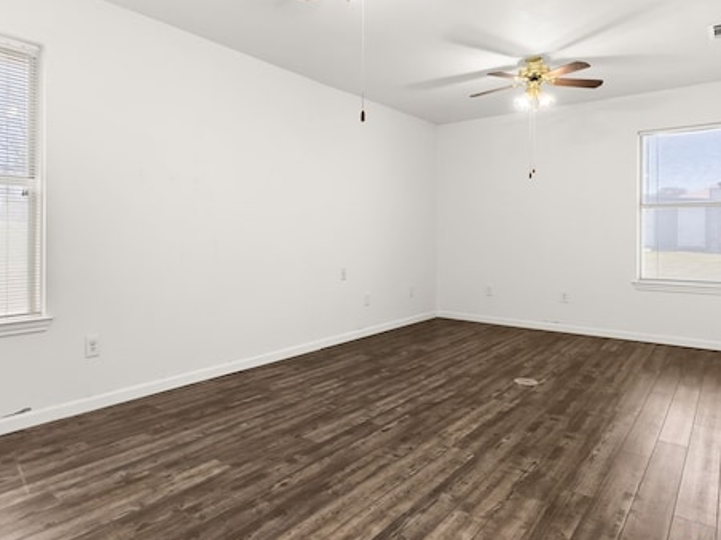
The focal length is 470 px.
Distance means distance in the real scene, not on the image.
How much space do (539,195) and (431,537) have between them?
16.7ft

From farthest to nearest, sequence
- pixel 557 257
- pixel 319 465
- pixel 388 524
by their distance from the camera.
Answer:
pixel 557 257 → pixel 319 465 → pixel 388 524

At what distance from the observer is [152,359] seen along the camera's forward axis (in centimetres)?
336

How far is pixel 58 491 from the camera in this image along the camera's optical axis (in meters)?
2.07

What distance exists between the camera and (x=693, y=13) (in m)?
3.49

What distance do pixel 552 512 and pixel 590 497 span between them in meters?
0.26

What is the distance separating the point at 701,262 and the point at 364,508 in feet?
16.6

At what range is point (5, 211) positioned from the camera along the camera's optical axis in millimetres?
2598

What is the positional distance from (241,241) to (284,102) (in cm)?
143

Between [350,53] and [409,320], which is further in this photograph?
[409,320]

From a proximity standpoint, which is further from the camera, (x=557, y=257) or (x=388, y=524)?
(x=557, y=257)

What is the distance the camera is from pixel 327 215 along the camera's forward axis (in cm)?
495

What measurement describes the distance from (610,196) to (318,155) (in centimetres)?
344

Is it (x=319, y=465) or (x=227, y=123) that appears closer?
(x=319, y=465)

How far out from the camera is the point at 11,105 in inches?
102

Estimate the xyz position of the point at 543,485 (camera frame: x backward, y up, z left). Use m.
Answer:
(-2.40, -1.01, -0.85)

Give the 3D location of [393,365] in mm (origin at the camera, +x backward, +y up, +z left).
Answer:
(-4361, -854, -273)

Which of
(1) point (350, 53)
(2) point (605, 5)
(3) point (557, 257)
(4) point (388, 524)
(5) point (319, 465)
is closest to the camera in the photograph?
(4) point (388, 524)

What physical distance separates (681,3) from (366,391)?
3.42m

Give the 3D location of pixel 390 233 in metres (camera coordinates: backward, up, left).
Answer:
(-5.97, 0.47, -0.34)

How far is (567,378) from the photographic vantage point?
416cm

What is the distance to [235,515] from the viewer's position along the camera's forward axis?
1.98 metres

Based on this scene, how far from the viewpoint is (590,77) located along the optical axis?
4.90 metres
